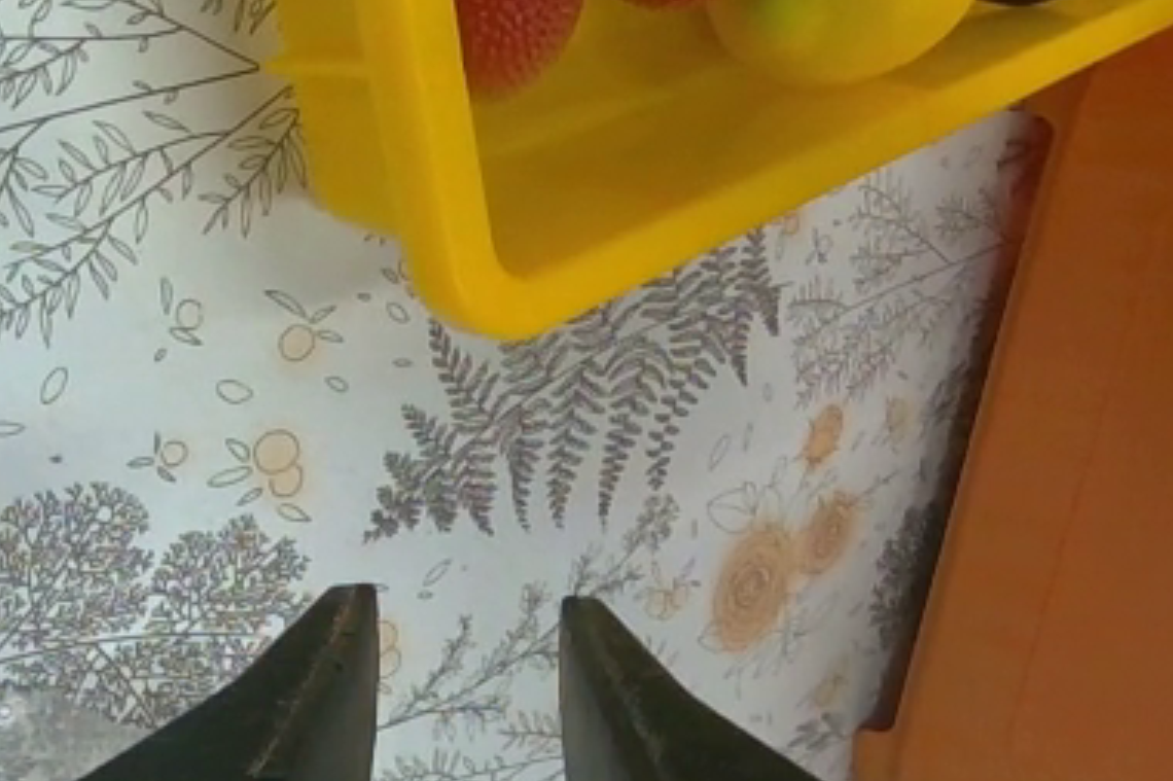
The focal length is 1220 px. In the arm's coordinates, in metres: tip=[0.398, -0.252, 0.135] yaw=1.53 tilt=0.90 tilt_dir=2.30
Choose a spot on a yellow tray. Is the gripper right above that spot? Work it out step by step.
Yellow tray: pixel (532, 208)
Going straight down, the gripper lands at: (66, 430)
Error right in the image ≈ 0.081 m
Error up in the image ≈ 0.039 m
Image right, in the arm's axes = (cos(yaw), sin(yaw)) = (cos(1.53), sin(1.53)) = (0.041, 0.999)
Image up, in the arm's axes = (-sin(yaw), cos(yaw)) = (-0.999, 0.041)
Move = error right × image right + error up × image up = 0.081 × (0.041, 0.999) + 0.039 × (-0.999, 0.041) = (-0.036, 0.083) m
Goal = tip + move = (0.398, -0.252) + (-0.036, 0.083) = (0.362, -0.169) m
Distance to move = √((-0.036)² + 0.083²) = 0.090 m
Lined up (within 0.02 m)? 0.090 ≥ 0.02, so no
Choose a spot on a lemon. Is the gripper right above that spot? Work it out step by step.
Lemon: pixel (813, 16)
Going straight down, the gripper lands at: (66, 430)
Error right in the image ≈ 0.150 m
Error up in the image ≈ 0.078 m
Image right, in the arm's axes = (cos(yaw), sin(yaw)) = (cos(1.53), sin(1.53)) = (0.041, 0.999)
Image up, in the arm's axes = (-sin(yaw), cos(yaw)) = (-0.999, 0.041)
Move = error right × image right + error up × image up = 0.150 × (0.041, 0.999) + 0.078 × (-0.999, 0.041) = (-0.072, 0.153) m
Goal = tip + move = (0.398, -0.252) + (-0.072, 0.153) = (0.326, -0.099) m
Distance to move = √((-0.072)² + 0.153²) = 0.169 m
Lined up (within 0.02 m)? 0.169 ≥ 0.02, so no
